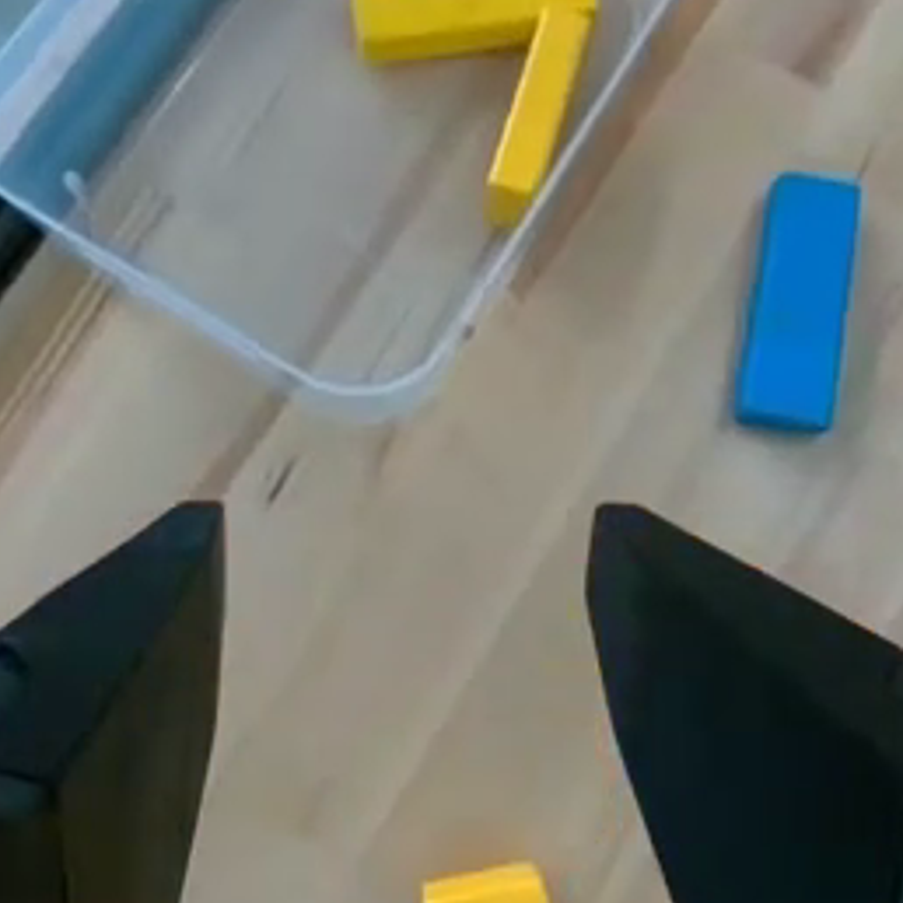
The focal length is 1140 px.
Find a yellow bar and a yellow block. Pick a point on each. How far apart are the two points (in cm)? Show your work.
Yellow bar: at (561, 40), depth ≈ 33.5 cm
Yellow block: at (442, 8), depth ≈ 35.5 cm
Gap across the image ≈ 3.7 cm
Depth gap = 35.5 - 33.5 = 2.0 cm
Straight-line distance = √(gap across the image² + depth gap²) = √(3.7² + 2.0²) = 4.2 cm
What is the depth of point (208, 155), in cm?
36.8
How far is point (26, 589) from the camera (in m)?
0.335
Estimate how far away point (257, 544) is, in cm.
33.4
